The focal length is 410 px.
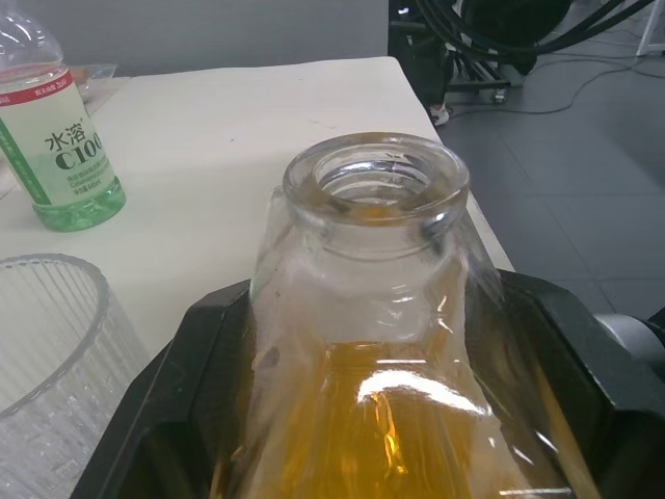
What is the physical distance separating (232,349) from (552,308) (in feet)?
0.182

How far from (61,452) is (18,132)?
9.36 inches

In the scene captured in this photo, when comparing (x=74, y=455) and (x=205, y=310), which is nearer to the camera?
(x=205, y=310)

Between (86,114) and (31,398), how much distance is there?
0.260 meters

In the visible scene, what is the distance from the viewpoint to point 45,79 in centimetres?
25.4

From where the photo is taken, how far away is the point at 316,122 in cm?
43.1

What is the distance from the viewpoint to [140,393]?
0.061m

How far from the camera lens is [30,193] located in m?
0.283

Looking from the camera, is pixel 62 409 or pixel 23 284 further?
pixel 23 284

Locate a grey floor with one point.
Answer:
(582, 187)

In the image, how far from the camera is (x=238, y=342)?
0.238 feet

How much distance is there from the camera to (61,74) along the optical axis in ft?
0.870

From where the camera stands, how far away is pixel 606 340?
0.209 feet

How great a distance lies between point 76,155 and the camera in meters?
0.281

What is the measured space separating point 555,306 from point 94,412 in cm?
11.4

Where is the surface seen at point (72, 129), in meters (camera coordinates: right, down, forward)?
(-0.177, -0.083, 0.274)

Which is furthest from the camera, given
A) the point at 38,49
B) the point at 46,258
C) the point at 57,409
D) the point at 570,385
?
the point at 38,49

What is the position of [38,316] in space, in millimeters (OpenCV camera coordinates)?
(-101, 22, 138)
